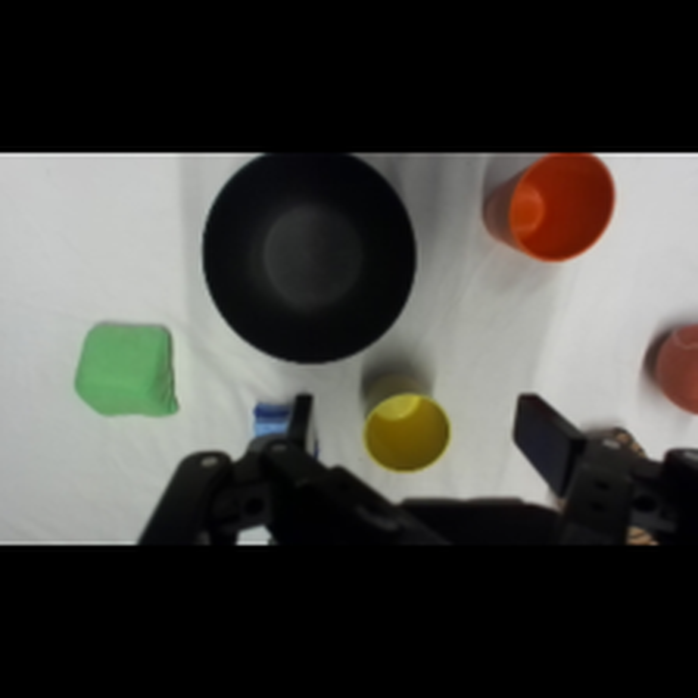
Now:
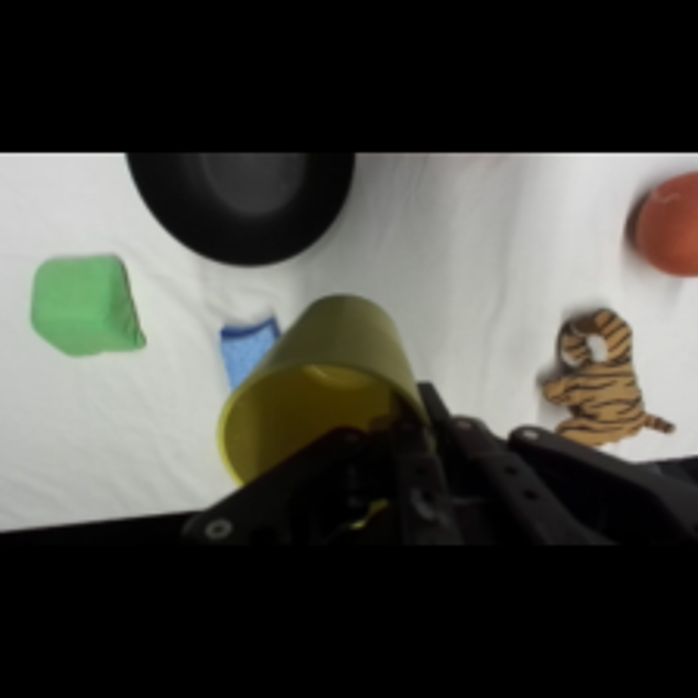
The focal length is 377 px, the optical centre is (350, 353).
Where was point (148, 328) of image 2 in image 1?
[182, 397]
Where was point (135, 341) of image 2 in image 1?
[169, 408]
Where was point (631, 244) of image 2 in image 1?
[649, 375]
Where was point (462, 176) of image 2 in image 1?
[501, 296]
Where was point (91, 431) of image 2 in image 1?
[104, 488]
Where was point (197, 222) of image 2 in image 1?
[253, 313]
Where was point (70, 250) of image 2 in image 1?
[122, 317]
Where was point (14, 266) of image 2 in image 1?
[64, 324]
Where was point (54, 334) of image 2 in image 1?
[94, 398]
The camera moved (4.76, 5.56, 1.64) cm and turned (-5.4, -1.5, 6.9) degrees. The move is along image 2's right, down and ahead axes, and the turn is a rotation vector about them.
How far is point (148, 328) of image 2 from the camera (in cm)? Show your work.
In image 1: (182, 397)
Lens distortion: small
With the camera's turn undone = (182, 397) rotated by (5.4, 1.5, -6.9) degrees = (199, 380)
Parallax in y = 380 - 328 = 52 px
Pixels from centre = 380 - 353 = 27 px
Depth = (focal length · move down - pixels from centre · move ahead) / parallax = (377 · 5.56 - 27 · 1.64) / 52 = (2096.12 - 44.28) / 52 = 2051.84 / 52 = 39.5 cm
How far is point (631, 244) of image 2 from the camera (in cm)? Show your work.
In image 1: (649, 375)
Lens distortion: small
With the camera's turn undone = (649, 375) rotated by (5.4, 1.5, -6.9) degrees = (665, 302)
Parallax in y = 302 - 244 = 58 px
Pixels from centre = 302 - 353 = -51 px
Depth = (focal length · move down - pixels from centre · move ahead) / parallax = (377 · 5.56 - (-51) · 1.64) / 58 = (2096.12 - (-83.64)) / 58 = 2179.76 / 58 = 37.6 cm
